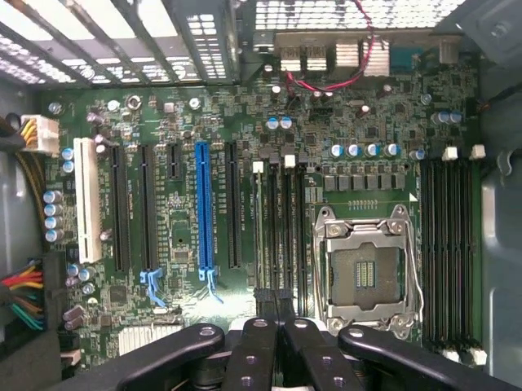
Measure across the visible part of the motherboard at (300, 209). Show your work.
Physical size ≈ 31.5 cm
Edges: (52, 229), (478, 195)
Size in pixels = √((478 - 52)² + (229 - 195)²) = 427 px
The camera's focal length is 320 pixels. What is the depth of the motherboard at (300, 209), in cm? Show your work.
Distance from the camera = focal length · physical size / size in pixels = 320 · 31.5 / 427 = 23.6 cm
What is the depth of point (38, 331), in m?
0.205
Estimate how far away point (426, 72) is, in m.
0.233
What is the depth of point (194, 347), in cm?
9.1
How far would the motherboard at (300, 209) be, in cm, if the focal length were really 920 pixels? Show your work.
Distance from the camera = focal length · physical size / size in pixels = 920 · 31.5 / 427 = 67.9 cm
